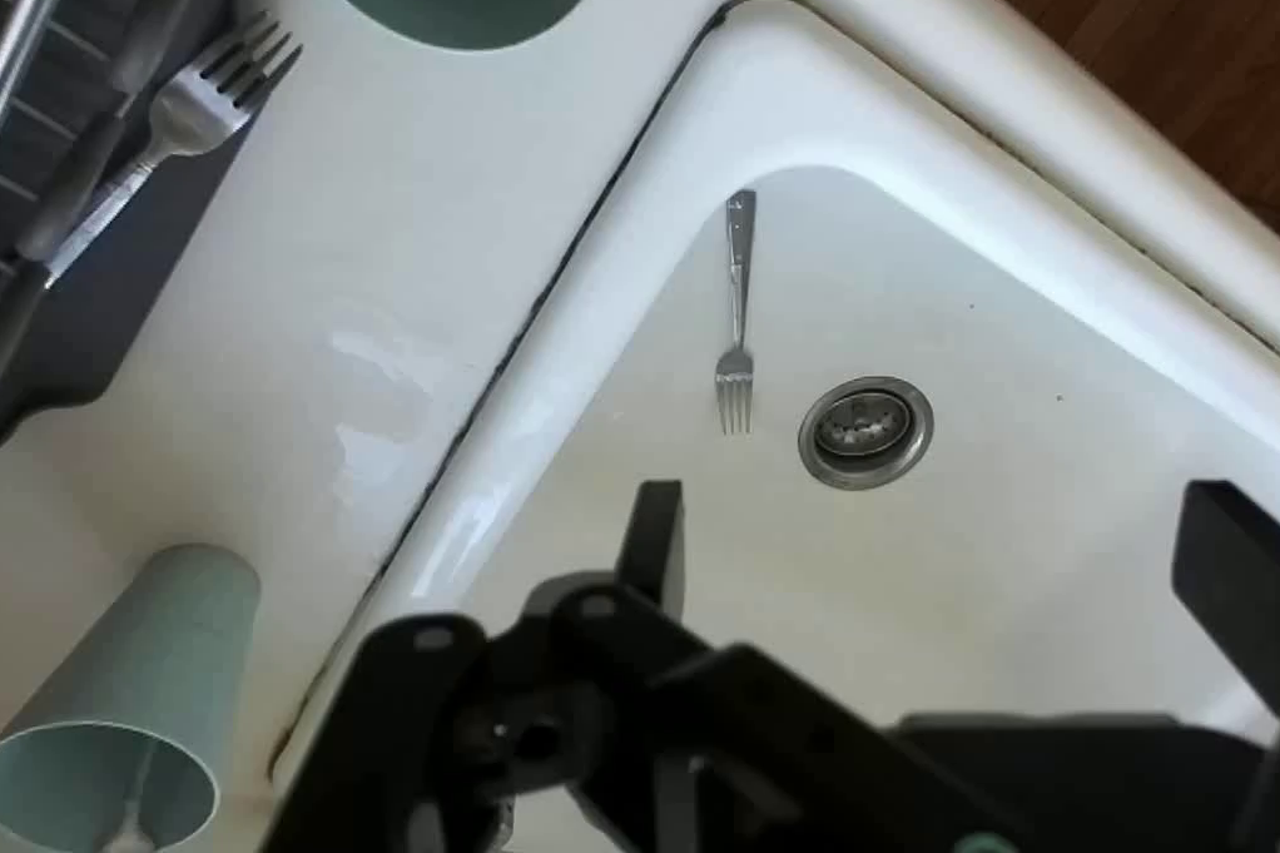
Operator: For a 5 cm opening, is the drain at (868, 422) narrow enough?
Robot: No.
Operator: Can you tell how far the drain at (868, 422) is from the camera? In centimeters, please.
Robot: The drain at (868, 422) lies at roughly 74.6 cm from the camera.
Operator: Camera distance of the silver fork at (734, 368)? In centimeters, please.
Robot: In this image, the depth of the silver fork at (734, 368) is roughly 68.9 cm.
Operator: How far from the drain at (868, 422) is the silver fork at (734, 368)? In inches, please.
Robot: The Euclidean distance from the silver fork at (734, 368) to the drain at (868, 422) measures 5.0 in.
